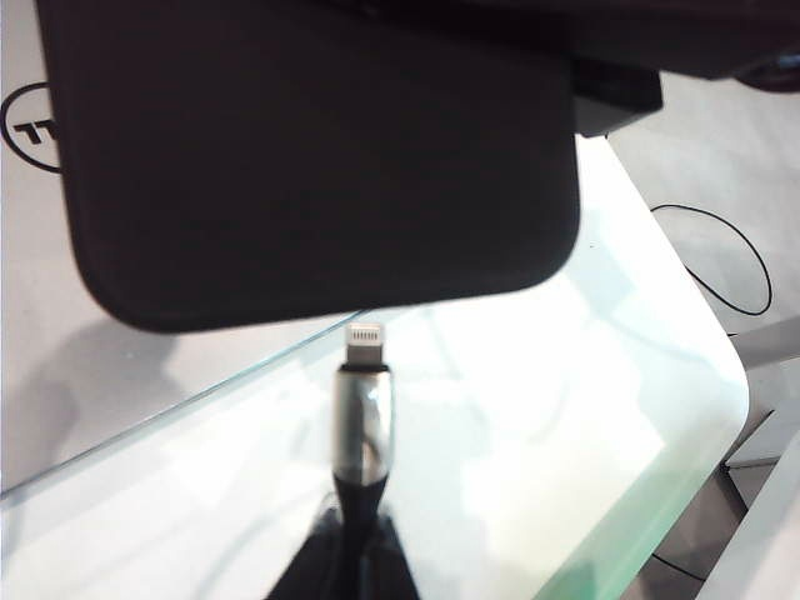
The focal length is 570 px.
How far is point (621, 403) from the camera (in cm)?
34.6
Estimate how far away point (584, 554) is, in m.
0.29
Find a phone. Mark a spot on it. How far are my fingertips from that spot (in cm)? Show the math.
Where the fingertips would meet: at (355, 529), depth ~ 9.5 cm
Phone: at (325, 164), depth ~ 8.3 cm
Forward = object depth - fingertip depth = 8.3 - 9.5 = -1.2 cm
Right of the fingertips ~ -0.3 cm
Down from the fingertips ~ -5.8 cm
Total distance = sqrt(forward**2 + right**2 + down**2) = sqrt((-1.2)**2 + (-0.3)**2 + (-5.8)**2) = 5.9 cm
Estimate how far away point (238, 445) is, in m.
0.22
